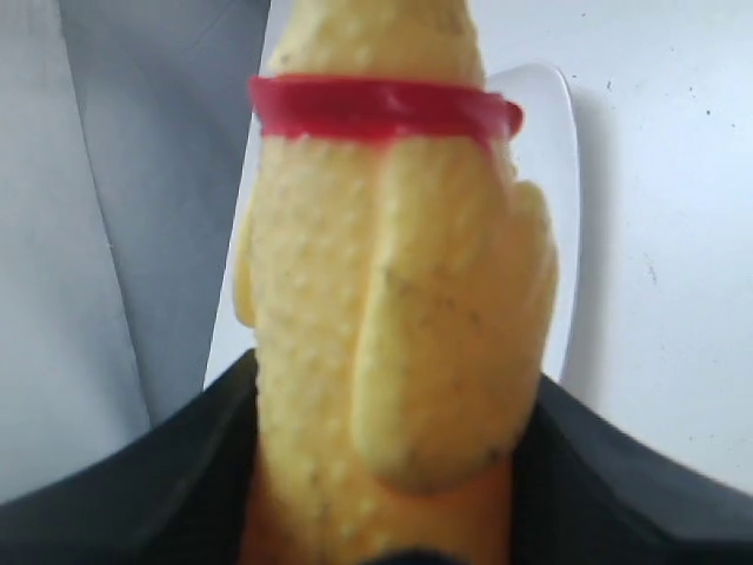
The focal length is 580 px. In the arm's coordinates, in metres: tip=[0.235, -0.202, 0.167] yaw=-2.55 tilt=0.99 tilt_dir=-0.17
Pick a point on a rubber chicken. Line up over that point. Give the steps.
Rubber chicken: pixel (395, 283)
Where the gripper would land: (382, 410)
Offset right in the picture ~ 0.029 m
Offset up in the picture ~ 0.019 m
Picture right, in the arm's axes = (cos(yaw), sin(yaw)) = (cos(-2.55), sin(-2.55)) = (-0.830, -0.558)
Picture up, in the arm's axes = (-sin(yaw), cos(yaw)) = (0.558, -0.830)
Move = offset right * picture right + offset up * picture up = 0.029 * (-0.830, -0.558) + 0.019 * (0.558, -0.830) = (-0.013, -0.032) m
New position = tip + move = (0.235, -0.202) + (-0.013, -0.032) = (0.222, -0.234) m
Distance to move = sqrt((-0.013)**2 + (-0.032)**2) = 0.035 m
Already lined up (within 0.02 m)? 0.035 >= 0.02, so no
